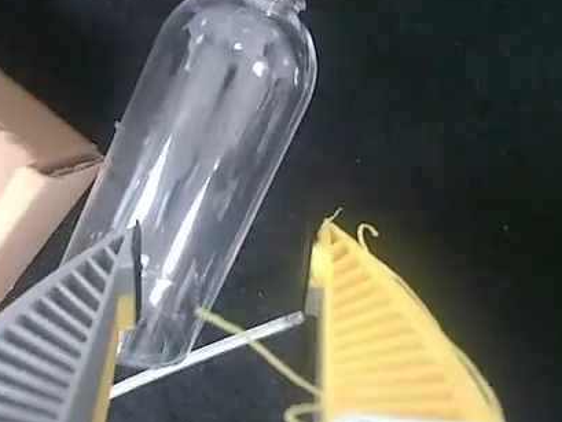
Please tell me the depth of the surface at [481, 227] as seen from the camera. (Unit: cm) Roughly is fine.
19 cm.
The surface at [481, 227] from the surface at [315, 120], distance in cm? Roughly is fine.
Somewhere around 6 cm.
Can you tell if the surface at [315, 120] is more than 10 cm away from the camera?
Yes.
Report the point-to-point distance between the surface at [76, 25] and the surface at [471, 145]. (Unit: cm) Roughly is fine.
Approximately 13 cm.
